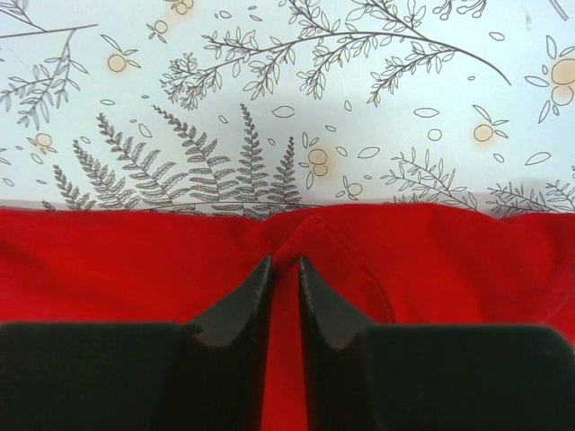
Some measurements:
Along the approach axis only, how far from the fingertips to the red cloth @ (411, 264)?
1.2 centimeters
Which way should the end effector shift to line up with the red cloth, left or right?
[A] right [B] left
[A]
